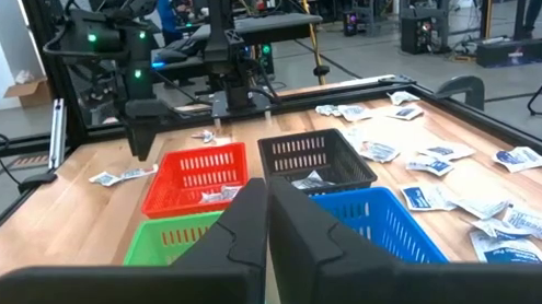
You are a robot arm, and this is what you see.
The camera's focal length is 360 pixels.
**How far are the gripper fingertips from the small white packet at x=496, y=250? Report lengths in millimetres. Roughly is fine.**
312

